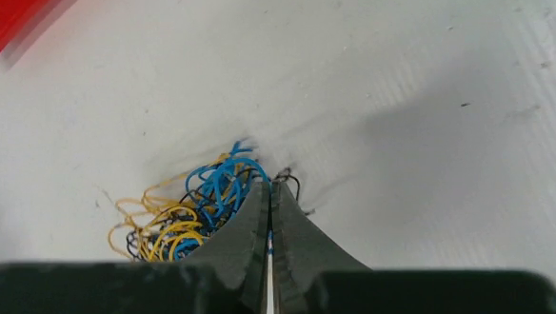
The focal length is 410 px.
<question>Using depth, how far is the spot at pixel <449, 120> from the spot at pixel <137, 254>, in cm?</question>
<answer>24.7 cm</answer>
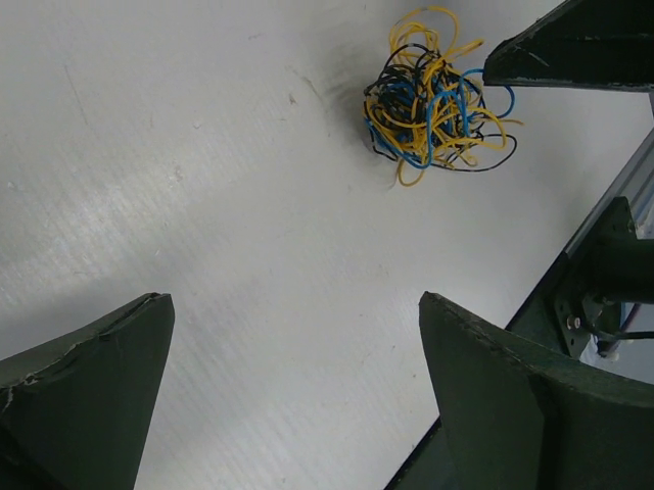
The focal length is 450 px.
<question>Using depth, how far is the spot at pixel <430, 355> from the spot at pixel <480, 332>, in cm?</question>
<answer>3.6 cm</answer>
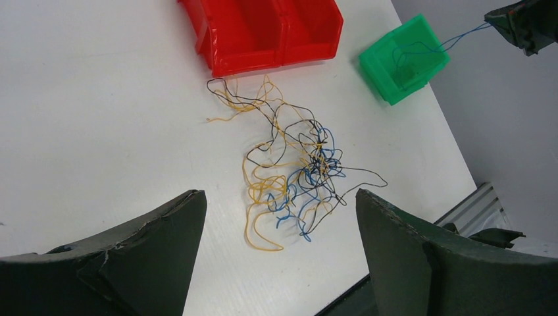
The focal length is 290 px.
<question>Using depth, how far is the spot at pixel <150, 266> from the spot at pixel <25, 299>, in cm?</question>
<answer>4.0 cm</answer>
